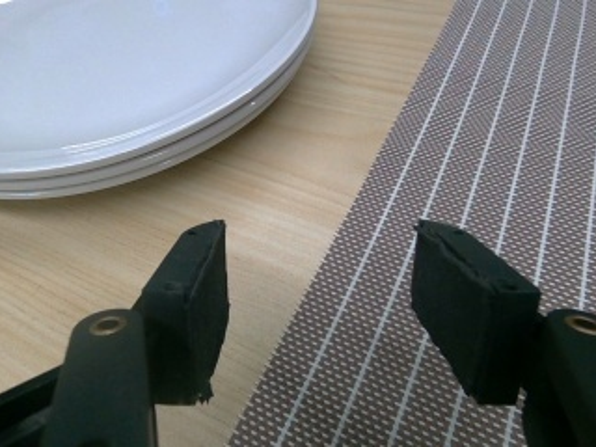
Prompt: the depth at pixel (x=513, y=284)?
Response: 0.069 metres

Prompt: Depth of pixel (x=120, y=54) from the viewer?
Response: 0.212 metres

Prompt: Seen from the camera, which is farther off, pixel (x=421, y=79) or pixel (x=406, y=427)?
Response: pixel (x=421, y=79)

